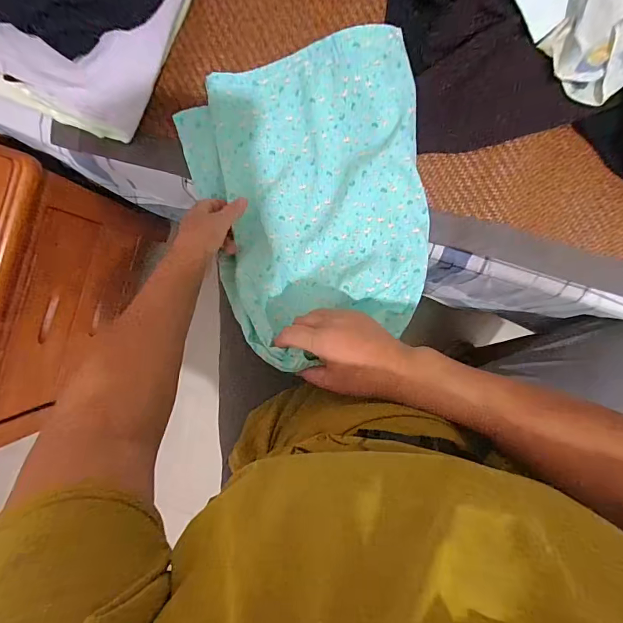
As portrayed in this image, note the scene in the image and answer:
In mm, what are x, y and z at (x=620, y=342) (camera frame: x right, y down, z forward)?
(438, 44, 553)

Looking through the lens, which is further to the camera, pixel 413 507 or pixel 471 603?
pixel 413 507

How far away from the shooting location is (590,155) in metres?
0.497

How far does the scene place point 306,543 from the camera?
0.176 metres

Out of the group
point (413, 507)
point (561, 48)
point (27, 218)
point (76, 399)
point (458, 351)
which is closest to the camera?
point (413, 507)

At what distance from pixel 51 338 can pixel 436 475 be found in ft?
2.423

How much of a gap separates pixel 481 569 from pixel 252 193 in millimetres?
456

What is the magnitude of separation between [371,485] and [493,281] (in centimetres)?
42.8

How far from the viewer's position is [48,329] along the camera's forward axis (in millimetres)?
704

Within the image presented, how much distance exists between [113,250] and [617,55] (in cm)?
87.1

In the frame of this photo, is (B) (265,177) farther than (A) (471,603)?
Yes

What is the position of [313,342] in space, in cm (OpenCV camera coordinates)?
(0.2, 2.8, 35.9)

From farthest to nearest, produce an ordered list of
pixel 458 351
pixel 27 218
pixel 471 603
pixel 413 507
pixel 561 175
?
1. pixel 458 351
2. pixel 27 218
3. pixel 561 175
4. pixel 413 507
5. pixel 471 603

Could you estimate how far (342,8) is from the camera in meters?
0.497

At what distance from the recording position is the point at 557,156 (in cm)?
49.7

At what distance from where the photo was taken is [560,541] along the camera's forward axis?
0.613 ft

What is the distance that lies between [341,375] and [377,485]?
149 millimetres

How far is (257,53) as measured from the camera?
0.516 m

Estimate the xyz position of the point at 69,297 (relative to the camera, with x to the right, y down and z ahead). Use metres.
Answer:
(-0.457, -0.027, 0.736)

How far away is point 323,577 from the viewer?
16.3 cm

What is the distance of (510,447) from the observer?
299 mm

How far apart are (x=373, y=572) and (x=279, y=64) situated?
1.778 feet

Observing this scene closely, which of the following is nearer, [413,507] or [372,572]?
[372,572]
